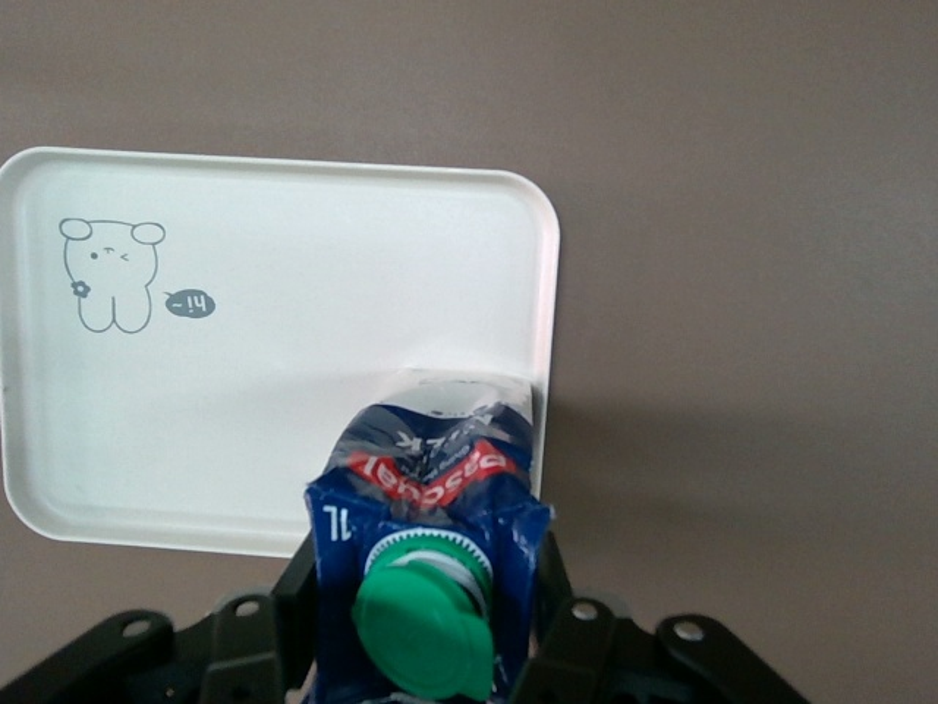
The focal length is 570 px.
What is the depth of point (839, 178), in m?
0.300
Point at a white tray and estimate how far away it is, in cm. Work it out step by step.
Pixel: (170, 429)
Edges: (261, 553), (281, 160)
Span in pixels = √((281 - 261)² + (553 - 160)²) = 394 px
Physical span ≈ 22.2 cm
Depth = focal length × physical span / span in pixels = 570 × 22.2 / 394 = 32.1 cm
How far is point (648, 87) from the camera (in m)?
0.297
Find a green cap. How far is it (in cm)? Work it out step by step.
Pixel: (425, 594)
Edges: (352, 614), (485, 614)
Span in pixels = 485 - 352 = 133 px
Physical span ≈ 3.0 cm
Depth = focal length × physical span / span in pixels = 570 × 3.0 / 133 = 12.9 cm
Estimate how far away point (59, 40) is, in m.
0.300
